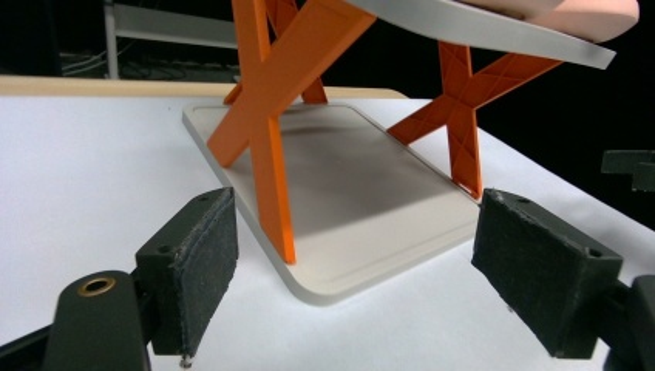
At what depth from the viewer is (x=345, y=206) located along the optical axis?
0.936ft

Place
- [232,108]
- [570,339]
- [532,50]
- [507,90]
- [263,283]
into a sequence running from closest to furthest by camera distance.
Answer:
[570,339], [532,50], [263,283], [232,108], [507,90]

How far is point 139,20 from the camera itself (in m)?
1.658

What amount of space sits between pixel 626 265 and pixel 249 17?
44.0 centimetres

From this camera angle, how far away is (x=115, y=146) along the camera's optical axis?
0.913 ft

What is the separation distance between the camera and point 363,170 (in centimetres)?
34.2

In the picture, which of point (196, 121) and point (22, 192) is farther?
point (196, 121)

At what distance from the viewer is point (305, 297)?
0.205 metres

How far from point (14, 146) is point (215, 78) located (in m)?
2.063

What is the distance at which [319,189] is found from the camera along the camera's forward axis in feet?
0.967

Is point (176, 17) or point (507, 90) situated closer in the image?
point (507, 90)

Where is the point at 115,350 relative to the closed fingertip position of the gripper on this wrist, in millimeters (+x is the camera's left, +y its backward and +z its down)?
(40, 66, 16)

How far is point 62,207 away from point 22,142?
3.30 inches

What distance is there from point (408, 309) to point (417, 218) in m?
0.096

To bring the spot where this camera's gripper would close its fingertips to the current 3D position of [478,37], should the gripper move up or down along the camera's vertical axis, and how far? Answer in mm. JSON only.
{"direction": "up", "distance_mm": 66}

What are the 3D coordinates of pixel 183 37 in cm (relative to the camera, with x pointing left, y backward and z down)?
(78.9, -182.1, -80.8)

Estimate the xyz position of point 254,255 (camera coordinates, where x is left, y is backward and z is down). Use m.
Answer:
(0.049, -0.225, 0.047)

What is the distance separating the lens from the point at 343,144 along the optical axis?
379mm

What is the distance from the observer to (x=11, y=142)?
0.812 feet

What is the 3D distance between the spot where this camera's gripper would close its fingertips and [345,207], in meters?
0.171

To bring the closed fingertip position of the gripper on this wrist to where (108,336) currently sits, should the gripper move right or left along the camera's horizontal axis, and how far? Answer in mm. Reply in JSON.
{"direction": "left", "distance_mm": 42}

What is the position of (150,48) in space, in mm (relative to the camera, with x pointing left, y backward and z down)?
(1076, -2027, -835)

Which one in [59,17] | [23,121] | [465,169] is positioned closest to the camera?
[23,121]

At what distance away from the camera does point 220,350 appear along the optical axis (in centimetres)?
17.0

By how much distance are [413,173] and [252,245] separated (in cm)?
20.6

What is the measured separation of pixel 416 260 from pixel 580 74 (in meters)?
1.108
